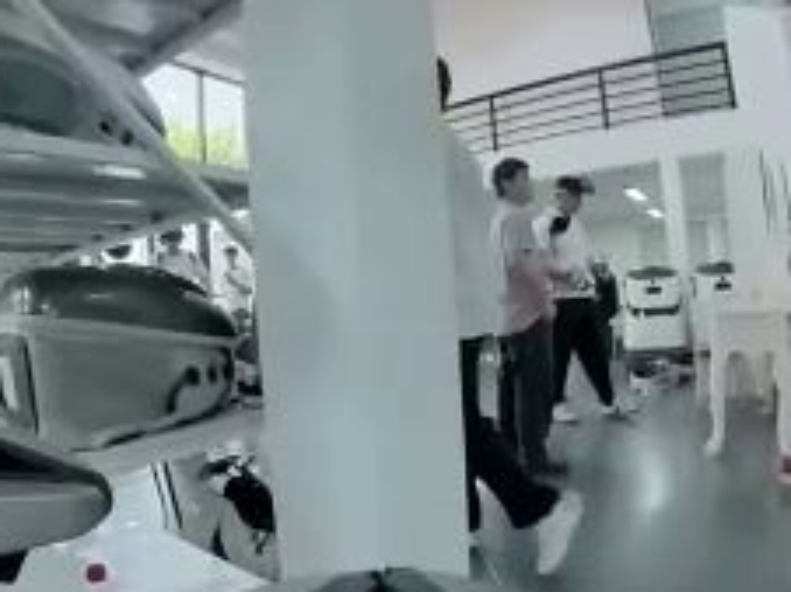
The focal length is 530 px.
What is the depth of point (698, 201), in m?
4.636
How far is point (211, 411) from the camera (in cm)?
89.2
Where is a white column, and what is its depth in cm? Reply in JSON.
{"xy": [341, 61], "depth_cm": 67.3}
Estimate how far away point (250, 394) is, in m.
1.020
